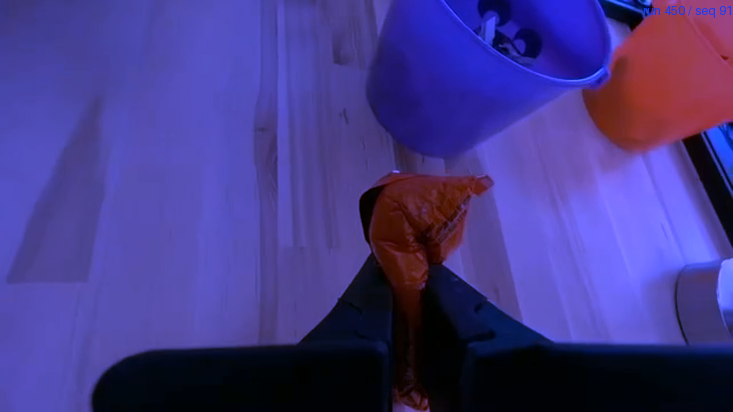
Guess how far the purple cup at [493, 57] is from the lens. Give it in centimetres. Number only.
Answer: 19.0
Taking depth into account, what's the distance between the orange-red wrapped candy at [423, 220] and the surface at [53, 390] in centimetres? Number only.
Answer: 19.4
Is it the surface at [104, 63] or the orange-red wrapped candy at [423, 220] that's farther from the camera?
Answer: surface at [104, 63]
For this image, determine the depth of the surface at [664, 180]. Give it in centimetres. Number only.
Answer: 41.6
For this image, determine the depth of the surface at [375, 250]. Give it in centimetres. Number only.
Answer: 8.2
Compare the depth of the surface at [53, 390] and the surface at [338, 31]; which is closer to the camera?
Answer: surface at [53, 390]
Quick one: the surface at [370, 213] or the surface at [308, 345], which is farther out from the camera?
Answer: surface at [370, 213]
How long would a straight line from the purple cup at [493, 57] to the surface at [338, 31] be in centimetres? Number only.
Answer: 17.1
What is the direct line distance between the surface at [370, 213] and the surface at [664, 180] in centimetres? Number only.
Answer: 46.5
